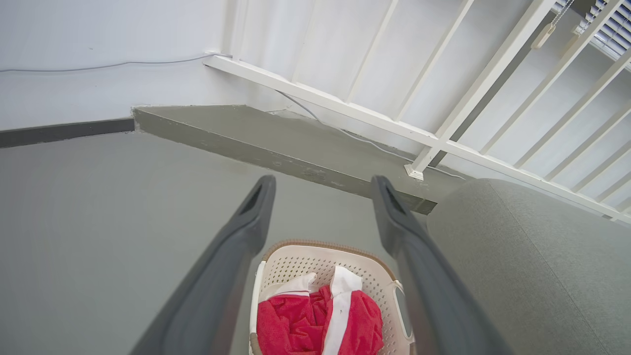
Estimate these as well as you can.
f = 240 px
Question: Can you tell if the spot at pixel [278, 214] is more than 1000 millimetres away from the camera?
Answer: no

Question: distance from camera to the spot at pixel [101, 301]?
Answer: 398 millimetres

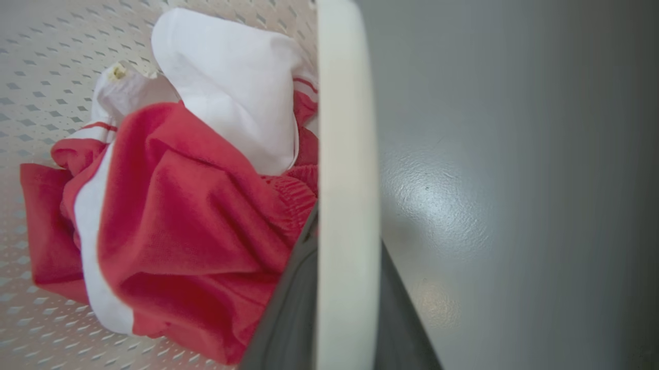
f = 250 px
Question: Can you tell if the spot at pixel [547, 147] is more than 400 millimetres away from the camera?
Answer: no

Question: distance from camera to the spot at pixel [460, 137]?
Answer: 180 millimetres

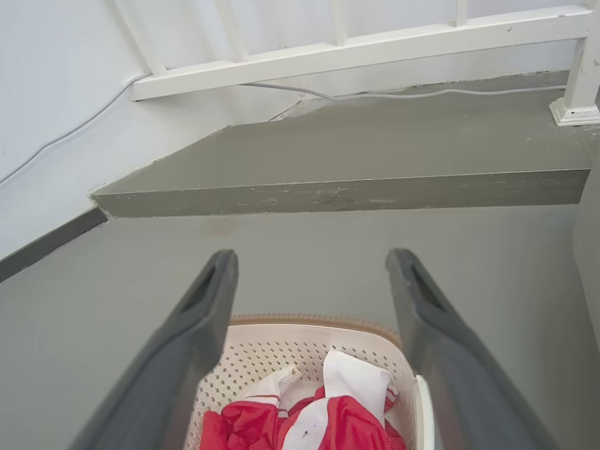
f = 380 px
Question: Can you tell if the spot at pixel [393, 25] is more than 500 millimetres away from the camera?
Answer: yes

Question: distance from camera to the spot at pixel [560, 68]?
Answer: 767 millimetres

